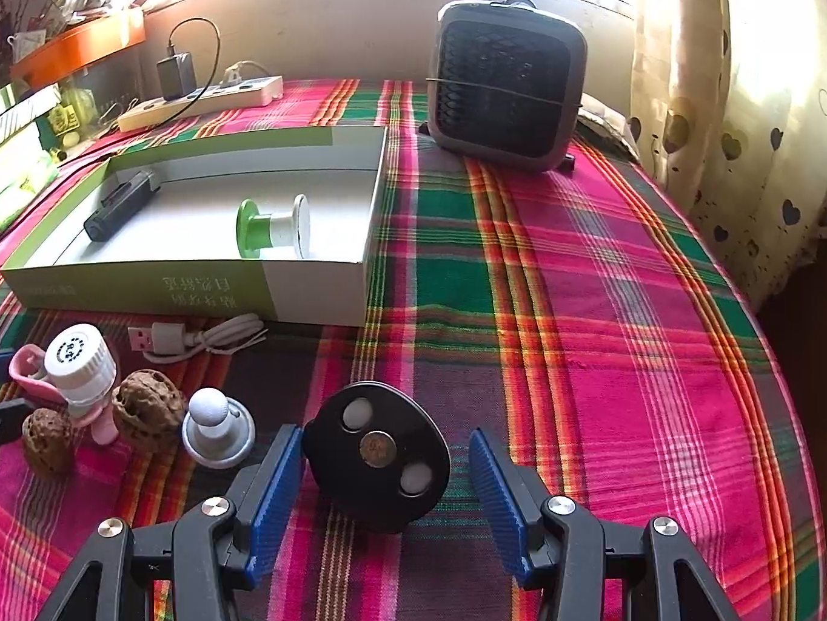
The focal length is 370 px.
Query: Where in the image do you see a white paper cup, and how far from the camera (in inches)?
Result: not visible
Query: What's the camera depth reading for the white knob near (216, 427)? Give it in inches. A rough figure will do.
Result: around 4 inches
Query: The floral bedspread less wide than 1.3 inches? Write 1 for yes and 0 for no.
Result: no floral bedspread visible
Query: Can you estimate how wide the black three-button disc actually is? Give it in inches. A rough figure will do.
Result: around 2 inches
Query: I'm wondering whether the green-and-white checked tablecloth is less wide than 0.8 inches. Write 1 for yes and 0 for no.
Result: not in the image
